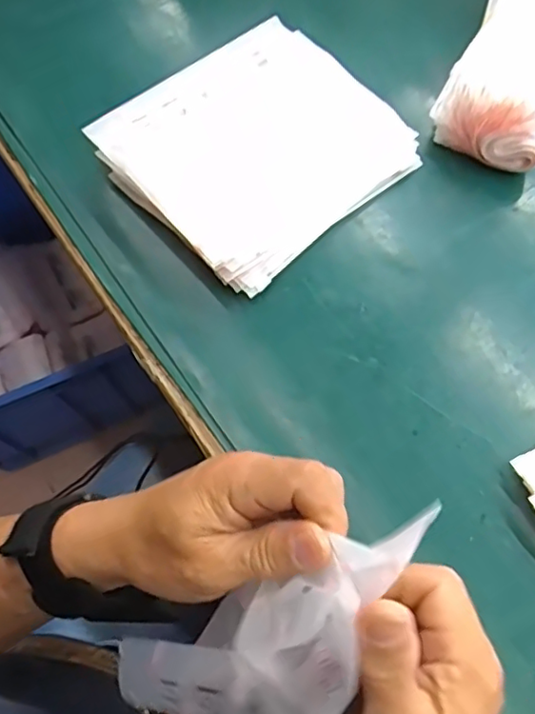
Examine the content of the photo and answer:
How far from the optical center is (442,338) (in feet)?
1.373

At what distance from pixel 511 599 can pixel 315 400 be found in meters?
0.178

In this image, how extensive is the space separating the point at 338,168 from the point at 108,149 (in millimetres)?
173

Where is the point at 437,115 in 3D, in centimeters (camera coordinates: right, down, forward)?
(13.3, -18.7, 47.3)

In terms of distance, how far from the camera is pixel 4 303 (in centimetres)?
125.9

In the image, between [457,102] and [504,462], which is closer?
[504,462]

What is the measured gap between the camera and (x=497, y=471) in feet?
1.246

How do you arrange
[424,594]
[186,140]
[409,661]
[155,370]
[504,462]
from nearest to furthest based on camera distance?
[409,661]
[424,594]
[504,462]
[155,370]
[186,140]

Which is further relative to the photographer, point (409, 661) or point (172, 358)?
point (172, 358)

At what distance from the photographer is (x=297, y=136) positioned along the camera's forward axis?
48.3cm

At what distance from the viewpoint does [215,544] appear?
269 millimetres

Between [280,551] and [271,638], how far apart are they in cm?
3.7

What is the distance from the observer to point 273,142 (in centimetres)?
47.9

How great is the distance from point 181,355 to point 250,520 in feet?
0.578

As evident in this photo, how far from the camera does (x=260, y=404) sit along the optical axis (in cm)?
40.8

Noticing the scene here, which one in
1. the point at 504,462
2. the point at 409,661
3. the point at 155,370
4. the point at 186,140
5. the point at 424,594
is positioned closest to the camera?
the point at 409,661

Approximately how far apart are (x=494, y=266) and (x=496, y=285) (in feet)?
0.059

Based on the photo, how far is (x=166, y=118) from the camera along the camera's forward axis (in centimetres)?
47.3

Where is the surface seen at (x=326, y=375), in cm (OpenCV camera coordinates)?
(4.1, 1.3, 41.1)

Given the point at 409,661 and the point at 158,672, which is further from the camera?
the point at 158,672

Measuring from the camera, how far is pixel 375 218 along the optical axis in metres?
0.469

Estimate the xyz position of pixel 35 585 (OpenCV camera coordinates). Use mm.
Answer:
(-122, 120, 310)

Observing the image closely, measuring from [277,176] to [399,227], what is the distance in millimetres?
101
